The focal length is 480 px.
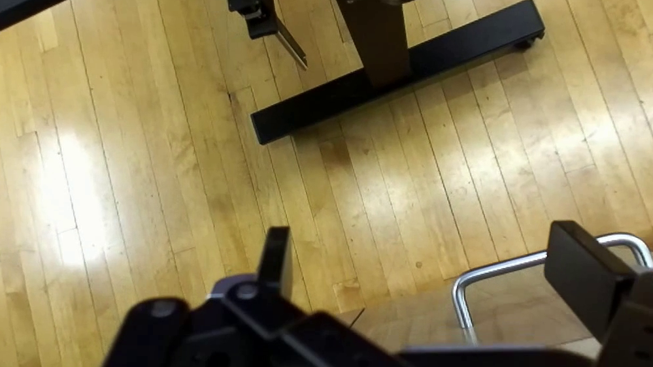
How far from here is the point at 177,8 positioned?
3.931 ft

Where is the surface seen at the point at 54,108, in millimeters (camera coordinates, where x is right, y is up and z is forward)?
(-705, 196, 1253)

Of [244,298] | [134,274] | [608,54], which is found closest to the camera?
[244,298]

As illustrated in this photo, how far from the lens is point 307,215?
1.044 meters

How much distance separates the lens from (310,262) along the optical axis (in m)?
1.032

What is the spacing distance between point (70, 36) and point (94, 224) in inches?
19.45

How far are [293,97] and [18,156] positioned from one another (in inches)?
31.21

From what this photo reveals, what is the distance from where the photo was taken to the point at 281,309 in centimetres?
10.7

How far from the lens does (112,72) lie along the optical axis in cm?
122.4

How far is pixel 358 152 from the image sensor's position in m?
1.031

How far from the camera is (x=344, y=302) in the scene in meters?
1.007

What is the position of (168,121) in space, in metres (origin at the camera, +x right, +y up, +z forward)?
(-0.384, 0.152, 1.176)

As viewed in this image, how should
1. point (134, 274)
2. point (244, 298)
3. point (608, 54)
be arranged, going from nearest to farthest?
1. point (244, 298)
2. point (608, 54)
3. point (134, 274)

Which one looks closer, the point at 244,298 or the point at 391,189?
the point at 244,298

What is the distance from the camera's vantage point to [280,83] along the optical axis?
1.111 meters

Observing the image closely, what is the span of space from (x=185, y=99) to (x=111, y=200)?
314mm

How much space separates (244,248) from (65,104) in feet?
2.047

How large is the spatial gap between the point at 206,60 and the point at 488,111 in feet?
2.178

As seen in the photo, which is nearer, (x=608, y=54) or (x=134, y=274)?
(x=608, y=54)

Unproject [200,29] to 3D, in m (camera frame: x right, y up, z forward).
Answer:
(-0.306, 0.377, 1.179)

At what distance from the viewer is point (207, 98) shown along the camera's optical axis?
1.155m

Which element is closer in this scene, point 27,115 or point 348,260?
point 348,260

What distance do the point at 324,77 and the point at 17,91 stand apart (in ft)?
2.737
